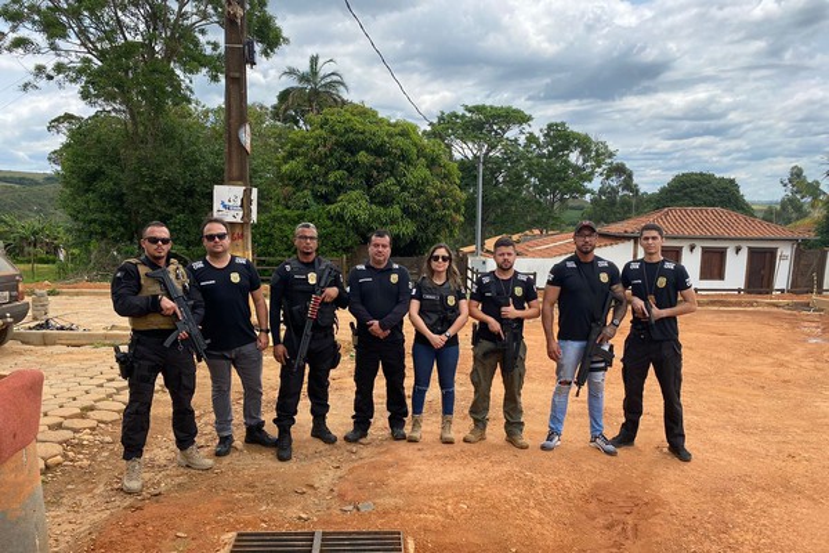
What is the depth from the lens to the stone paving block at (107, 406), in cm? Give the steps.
Opposite edges: (95, 403), (124, 408)
Physical span parallel to the image plane ≈ 29.1 cm
Apparent span = sqrt((124 - 95)^2 + (408 - 403)^2) = 29 px
Focal length ≈ 530 px
Depth = focal length * physical span / apparent span = 530 * 29.1 / 29 = 531.8 cm
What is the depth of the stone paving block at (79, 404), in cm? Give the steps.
Opposite edges: (64, 404), (92, 408)
Physical span parallel to the image plane ≈ 27.9 cm
Apparent span = sqrt((92 - 64)^2 + (408 - 404)^2) = 28 px
Depth = focal length * physical span / apparent span = 530 * 27.9 / 28 = 528.1 cm
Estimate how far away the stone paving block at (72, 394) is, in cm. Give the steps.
Opposite edges: (55, 396), (85, 393)
Physical span parallel to the image plane ≈ 31.7 cm
Apparent span = sqrt((85 - 55)^2 + (396 - 393)^2) = 30 px
Depth = focal length * physical span / apparent span = 530 * 31.7 / 30 = 560.0 cm
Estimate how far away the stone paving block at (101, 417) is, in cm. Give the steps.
Opposite edges: (86, 413), (121, 416)
Physical span parallel to the image plane ≈ 32.3 cm
Apparent span = sqrt((121 - 86)^2 + (416 - 413)^2) = 35 px
Depth = focal length * physical span / apparent span = 530 * 32.3 / 35 = 489.1 cm
